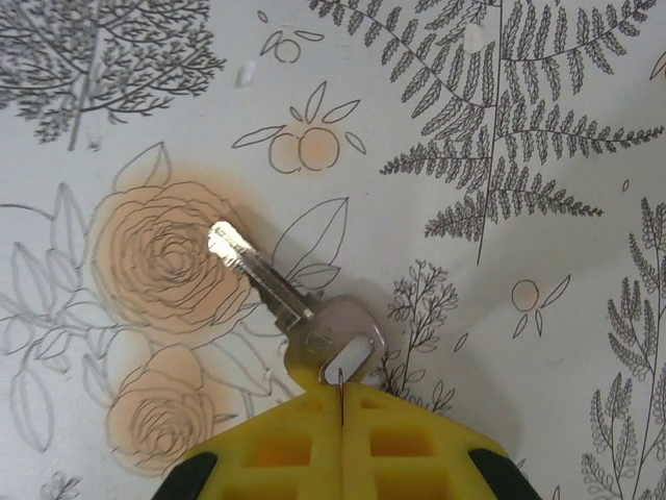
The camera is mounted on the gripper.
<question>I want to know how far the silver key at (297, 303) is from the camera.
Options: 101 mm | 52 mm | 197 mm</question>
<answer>101 mm</answer>
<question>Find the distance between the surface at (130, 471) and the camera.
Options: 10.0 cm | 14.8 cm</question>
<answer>10.0 cm</answer>
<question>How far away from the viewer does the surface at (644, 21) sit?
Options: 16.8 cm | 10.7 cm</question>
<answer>10.7 cm</answer>
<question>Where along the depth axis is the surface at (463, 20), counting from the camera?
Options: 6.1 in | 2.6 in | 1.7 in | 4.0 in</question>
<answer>4.0 in</answer>
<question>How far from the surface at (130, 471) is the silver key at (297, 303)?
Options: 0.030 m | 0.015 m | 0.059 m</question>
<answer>0.059 m</answer>
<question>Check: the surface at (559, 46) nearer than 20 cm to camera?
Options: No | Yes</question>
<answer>Yes</answer>
